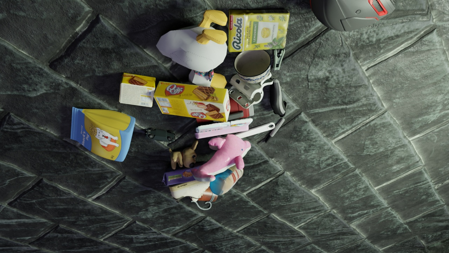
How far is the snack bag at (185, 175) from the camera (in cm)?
132.7
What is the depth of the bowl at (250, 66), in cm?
101.2
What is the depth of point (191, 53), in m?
0.88
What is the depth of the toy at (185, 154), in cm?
126.8
